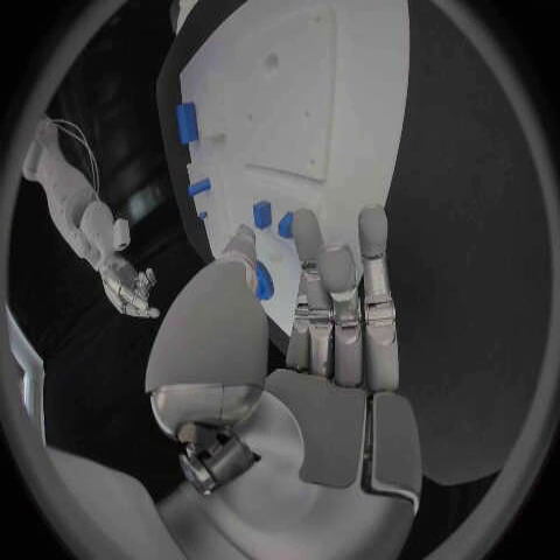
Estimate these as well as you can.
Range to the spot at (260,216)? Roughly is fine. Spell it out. Sixteen centimetres.
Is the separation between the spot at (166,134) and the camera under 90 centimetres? Yes.
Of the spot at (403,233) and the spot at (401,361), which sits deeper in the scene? The spot at (401,361).
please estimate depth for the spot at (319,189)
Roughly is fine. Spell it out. Thirteen centimetres.
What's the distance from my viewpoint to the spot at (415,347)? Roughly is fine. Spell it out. Twelve centimetres.
